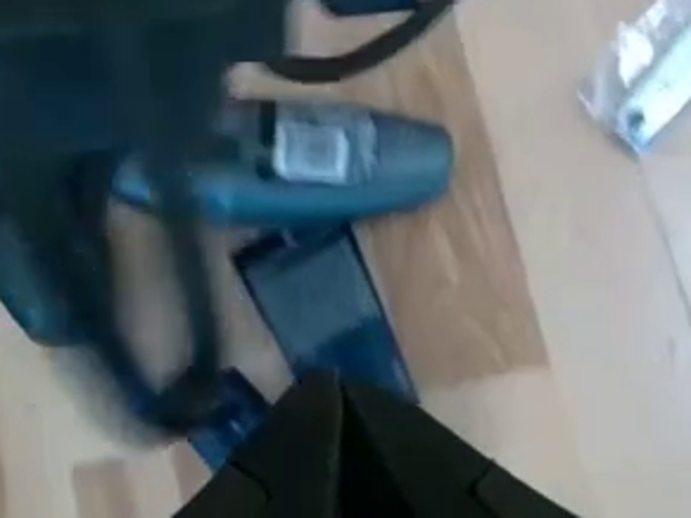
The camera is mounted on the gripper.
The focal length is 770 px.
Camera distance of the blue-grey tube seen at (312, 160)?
Close to 25.3 cm.
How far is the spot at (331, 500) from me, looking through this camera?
Estimated at 6.8 cm.
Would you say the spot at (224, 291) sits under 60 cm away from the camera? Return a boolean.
true
